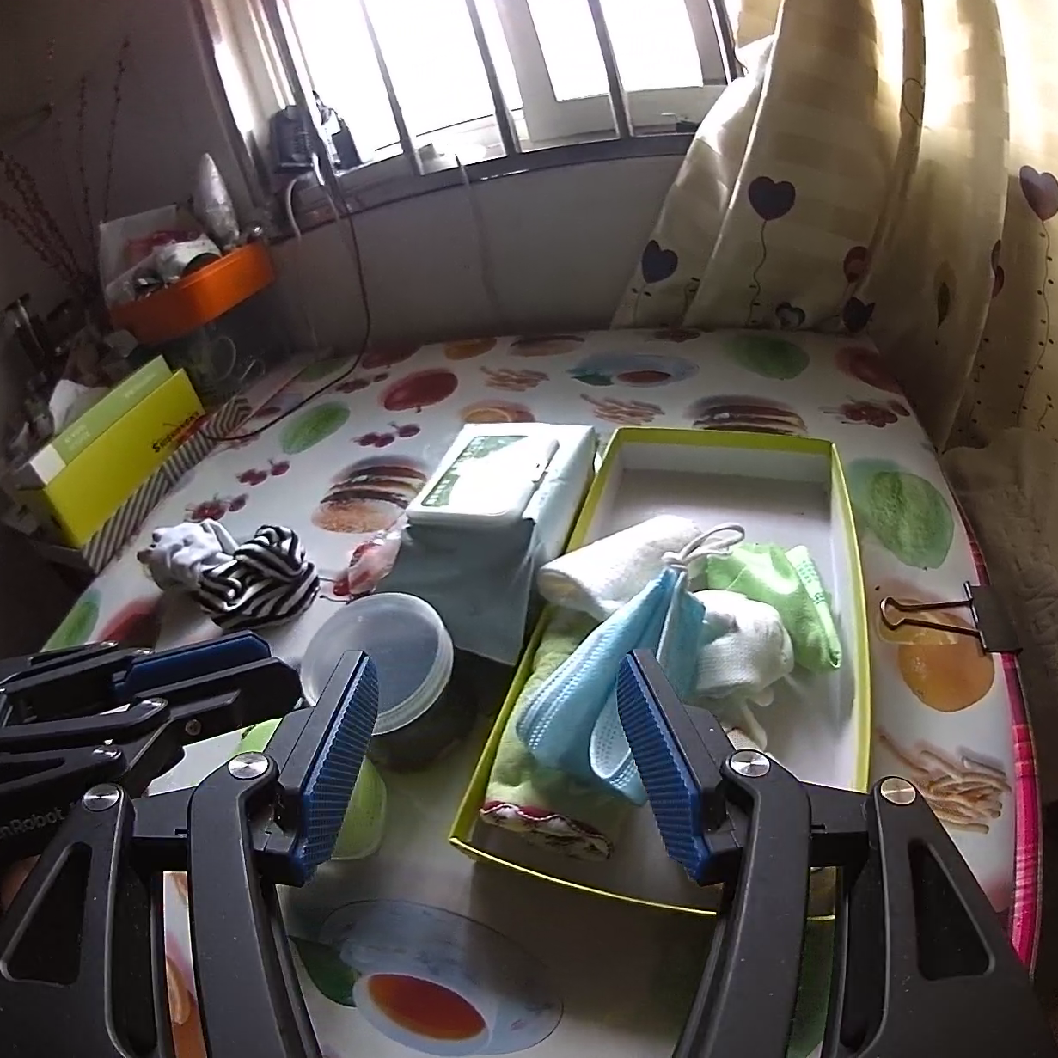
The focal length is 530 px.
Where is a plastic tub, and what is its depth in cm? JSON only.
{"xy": [425, 718], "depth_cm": 21.7}
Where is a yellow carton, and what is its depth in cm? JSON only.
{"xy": [130, 450], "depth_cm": 56.0}
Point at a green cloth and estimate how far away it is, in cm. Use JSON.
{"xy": [784, 578], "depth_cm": 22.9}
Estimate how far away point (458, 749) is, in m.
0.242
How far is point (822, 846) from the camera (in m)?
0.060
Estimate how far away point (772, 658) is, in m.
0.195
